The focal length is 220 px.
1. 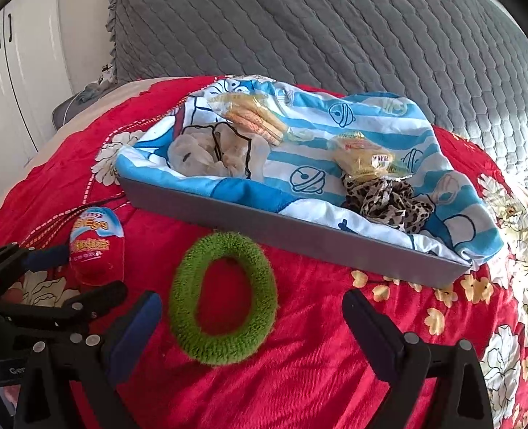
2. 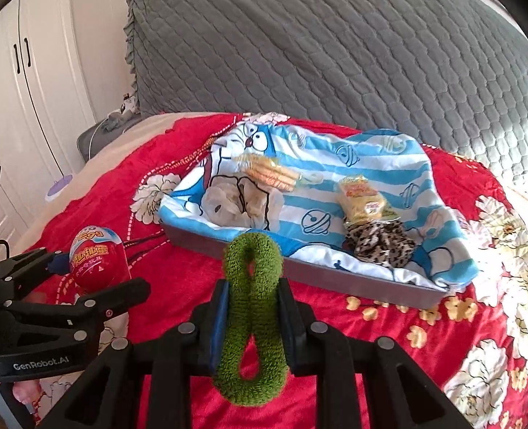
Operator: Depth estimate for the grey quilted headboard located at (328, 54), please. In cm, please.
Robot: ~41.9 cm.
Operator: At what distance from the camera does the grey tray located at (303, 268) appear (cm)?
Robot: ~18.2 cm.
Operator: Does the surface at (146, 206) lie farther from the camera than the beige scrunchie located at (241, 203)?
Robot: Yes.
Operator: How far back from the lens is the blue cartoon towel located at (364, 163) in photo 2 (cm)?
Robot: ~30.2 cm.
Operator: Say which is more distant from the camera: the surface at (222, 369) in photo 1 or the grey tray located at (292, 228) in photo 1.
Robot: The grey tray located at (292, 228) in photo 1.
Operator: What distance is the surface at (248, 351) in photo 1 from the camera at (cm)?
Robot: ~10.0 cm.
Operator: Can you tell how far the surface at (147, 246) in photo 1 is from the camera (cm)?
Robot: ~15.9 cm.
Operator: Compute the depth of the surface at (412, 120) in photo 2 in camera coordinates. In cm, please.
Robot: ~43.2 cm.
